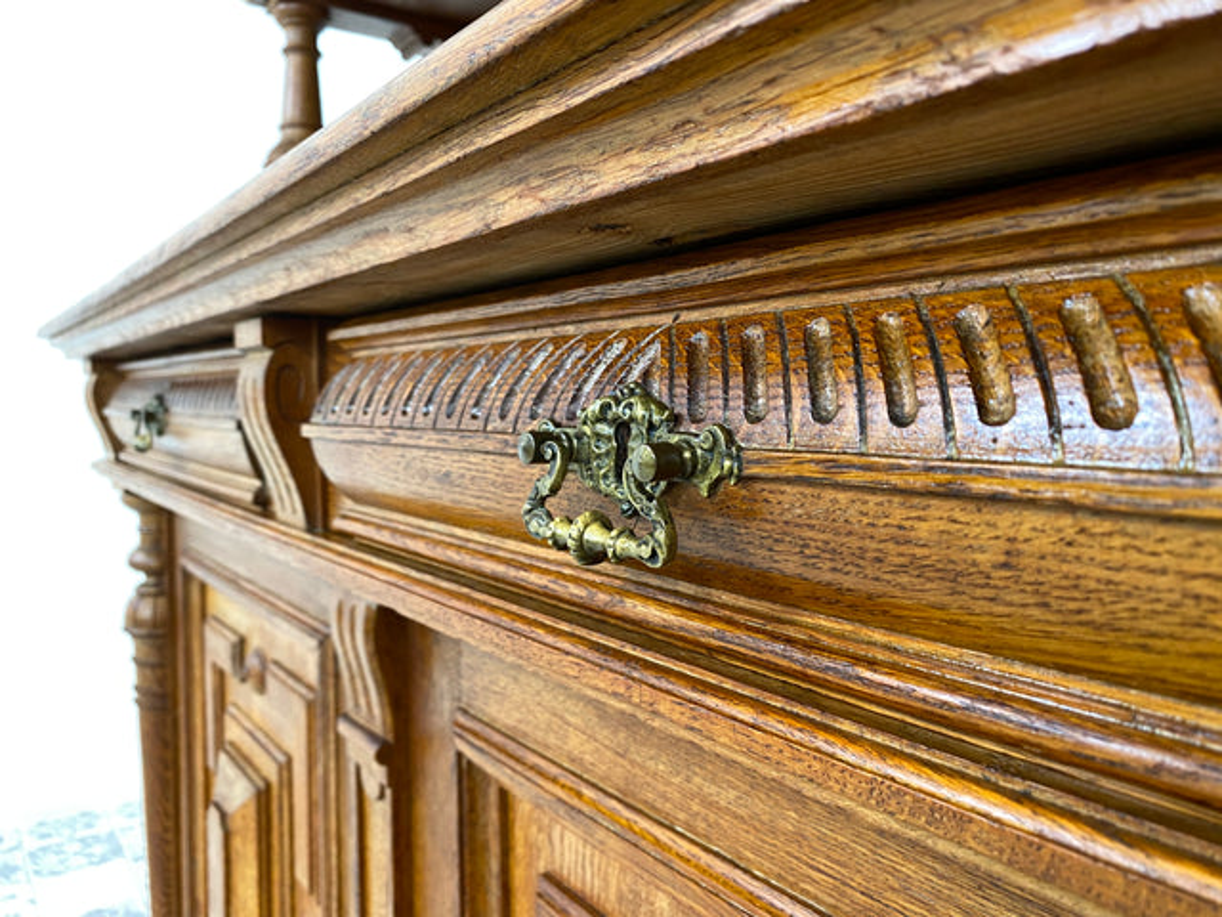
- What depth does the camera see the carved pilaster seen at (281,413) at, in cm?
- It's roughly 74.2 cm from the lens.
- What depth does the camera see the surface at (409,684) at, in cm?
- It's roughly 70.6 cm from the lens.
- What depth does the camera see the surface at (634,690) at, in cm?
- It's roughly 47.0 cm from the lens.
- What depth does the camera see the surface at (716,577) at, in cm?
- It's roughly 47.0 cm from the lens.
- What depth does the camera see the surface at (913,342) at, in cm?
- It's roughly 40.4 cm from the lens.
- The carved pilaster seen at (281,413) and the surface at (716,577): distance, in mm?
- Approximately 384 mm.
